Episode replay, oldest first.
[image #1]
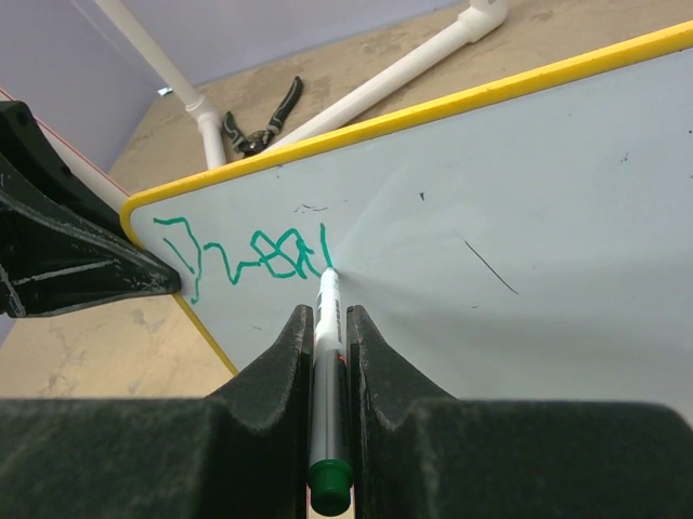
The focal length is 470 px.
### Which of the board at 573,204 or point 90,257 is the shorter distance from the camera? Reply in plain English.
Depth-wise, of the board at 573,204 and point 90,257, the nearer is the board at 573,204.

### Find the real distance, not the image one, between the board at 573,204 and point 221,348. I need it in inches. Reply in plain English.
The Euclidean distance from the board at 573,204 to point 221,348 measures 8.4 inches.

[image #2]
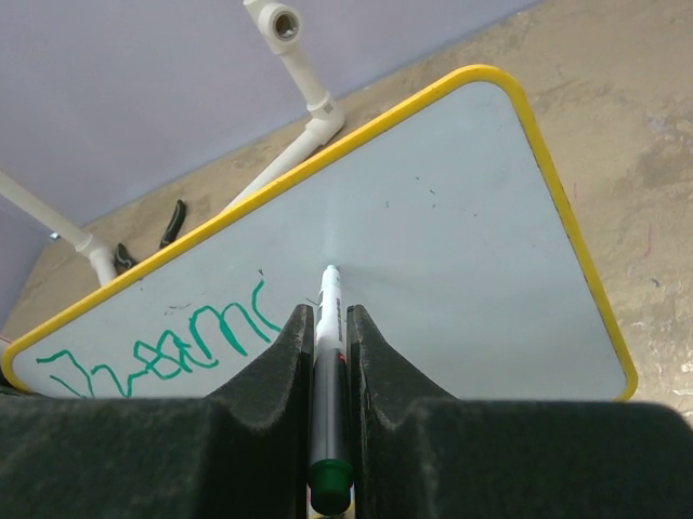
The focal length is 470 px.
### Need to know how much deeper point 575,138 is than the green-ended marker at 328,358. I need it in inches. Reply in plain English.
Point 575,138 is more remote from the camera than the green-ended marker at 328,358 by 11.6 inches.

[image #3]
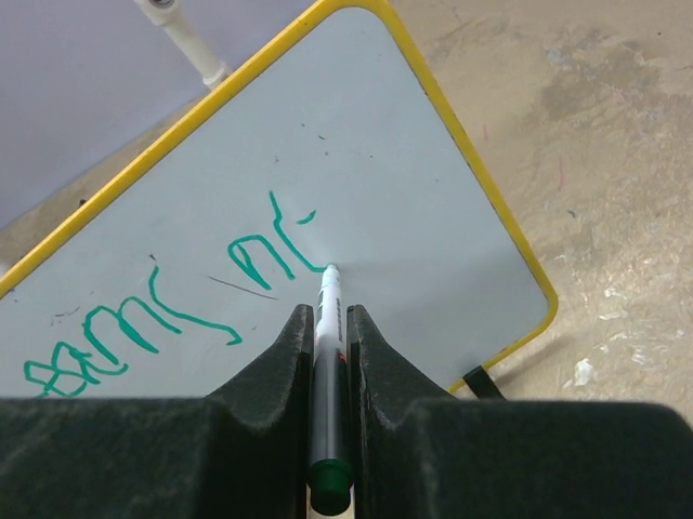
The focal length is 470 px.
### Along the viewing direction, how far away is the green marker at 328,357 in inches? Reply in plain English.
The distance between the lens and the green marker at 328,357 is 4.7 inches.

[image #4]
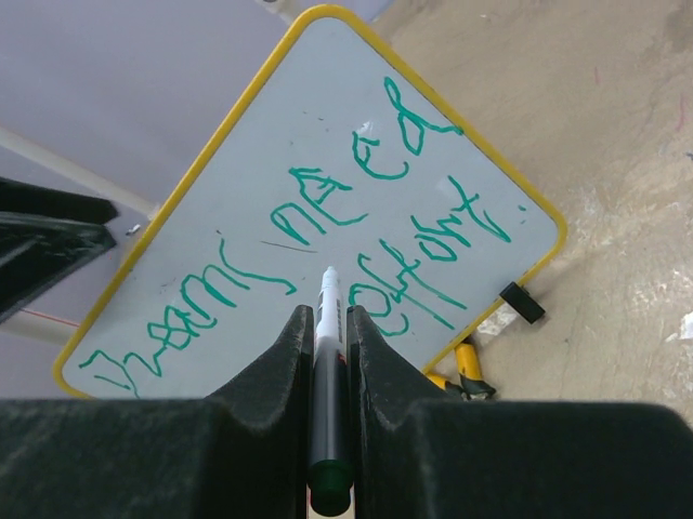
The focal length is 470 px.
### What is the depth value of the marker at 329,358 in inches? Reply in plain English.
From the look of it, the marker at 329,358 is 4.4 inches from the camera.

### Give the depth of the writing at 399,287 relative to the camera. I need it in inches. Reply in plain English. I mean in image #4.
Along the camera's viewing axis, the writing at 399,287 is 11.9 inches out.

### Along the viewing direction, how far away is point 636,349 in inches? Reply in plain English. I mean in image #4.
Seen from the camera, point 636,349 lies at a depth of 10.7 inches.

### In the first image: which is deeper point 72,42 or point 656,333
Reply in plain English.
Of point 72,42 and point 656,333, the one farther from the camera is point 72,42.

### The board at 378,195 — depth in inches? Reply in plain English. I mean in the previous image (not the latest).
From the look of it, the board at 378,195 is 8.0 inches from the camera.

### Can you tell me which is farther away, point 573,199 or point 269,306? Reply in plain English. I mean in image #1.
From the camera's viewpoint, the farther of point 573,199 and point 269,306 is point 269,306.

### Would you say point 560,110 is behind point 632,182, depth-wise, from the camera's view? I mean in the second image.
Yes.

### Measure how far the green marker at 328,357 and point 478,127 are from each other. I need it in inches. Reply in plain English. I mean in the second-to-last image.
The real-world distance between the green marker at 328,357 and point 478,127 is approximately 12.6 inches.

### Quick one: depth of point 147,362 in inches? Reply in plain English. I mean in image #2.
Looking through the camera, point 147,362 is about 9.9 inches away.

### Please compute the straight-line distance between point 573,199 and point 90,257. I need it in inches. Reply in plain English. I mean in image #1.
A string stretched from point 573,199 to point 90,257 would measure 8.9 inches.

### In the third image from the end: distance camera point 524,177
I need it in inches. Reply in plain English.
Point 524,177 lies at roughly 8.1 inches from the camera.

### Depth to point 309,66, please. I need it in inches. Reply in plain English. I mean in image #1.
The z-distance from the camera to point 309,66 is 26.5 inches.

